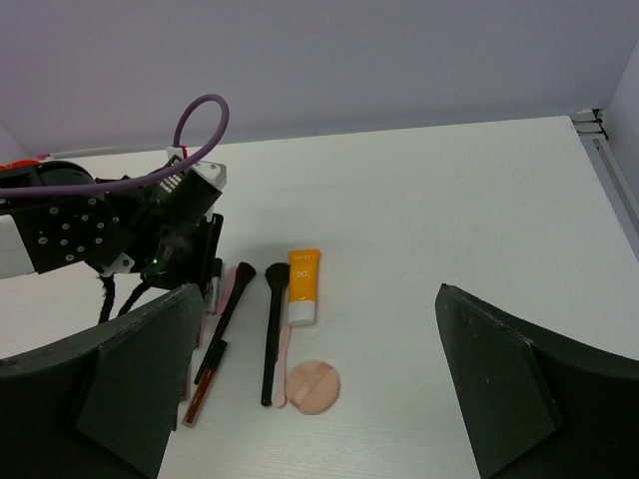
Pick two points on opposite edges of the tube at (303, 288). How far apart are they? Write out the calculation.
True size ≈ 3.5 cm
Endpoints: (289, 288), (316, 288)
Size in the image = 316 - 289 = 27 px
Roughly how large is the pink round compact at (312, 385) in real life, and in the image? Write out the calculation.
True size ≈ 5.7 cm
Endpoints: (312, 360), (312, 413)
Size in the image = 413 - 360 = 53 px
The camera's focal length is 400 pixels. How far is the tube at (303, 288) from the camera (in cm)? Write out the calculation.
Distance = focal length × true size / size in the image = 400 × 3.5 / 27 = 51.9 cm
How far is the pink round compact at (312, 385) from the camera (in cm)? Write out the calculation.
Distance = focal length × true size / size in the image = 400 × 5.7 / 53 = 43.0 cm
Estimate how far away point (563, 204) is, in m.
0.529
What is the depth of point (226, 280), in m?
0.555
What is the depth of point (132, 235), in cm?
32.2
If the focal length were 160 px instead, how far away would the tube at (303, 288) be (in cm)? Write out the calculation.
Distance = focal length × true size / size in the image = 160 × 3.5 / 27 = 20.7 cm
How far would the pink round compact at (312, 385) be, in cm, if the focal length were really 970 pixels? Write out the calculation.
Distance = focal length × true size / size in the image = 970 × 5.7 / 53 = 104.3 cm
